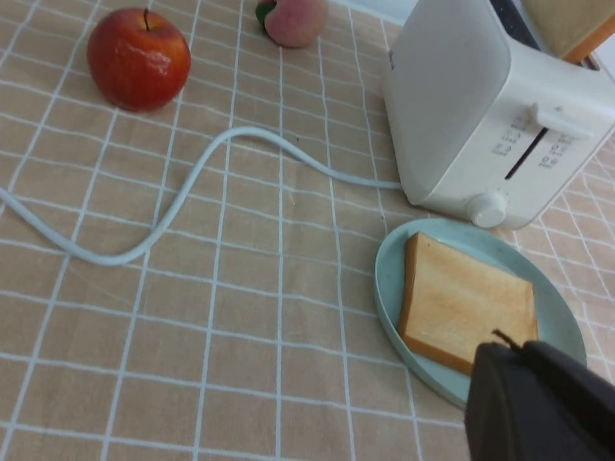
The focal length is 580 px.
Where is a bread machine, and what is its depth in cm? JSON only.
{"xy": [505, 114], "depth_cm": 43.4}
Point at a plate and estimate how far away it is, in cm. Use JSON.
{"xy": [465, 237], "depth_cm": 50.8}
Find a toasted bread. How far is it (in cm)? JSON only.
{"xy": [467, 299], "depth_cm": 45.3}
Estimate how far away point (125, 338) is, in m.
0.35
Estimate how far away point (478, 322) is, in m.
0.44
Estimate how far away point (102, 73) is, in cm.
44.5
